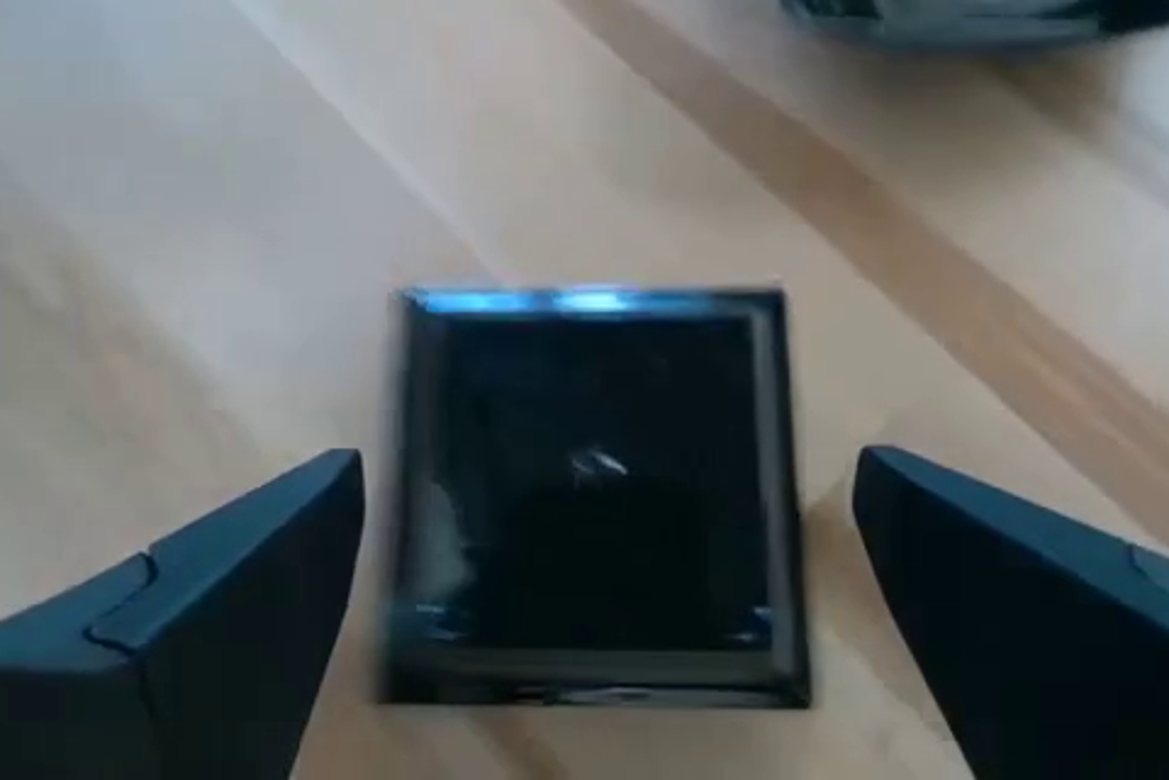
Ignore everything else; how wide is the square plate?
around 2.3 inches

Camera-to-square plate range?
around 4.4 inches

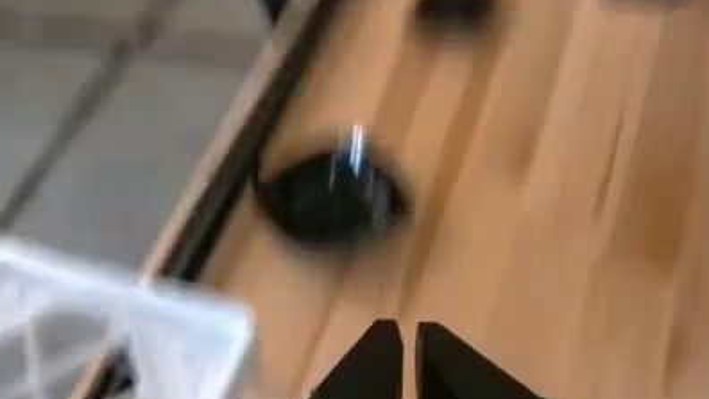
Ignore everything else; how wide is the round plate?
around 3.0 inches

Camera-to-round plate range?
around 14.5 inches

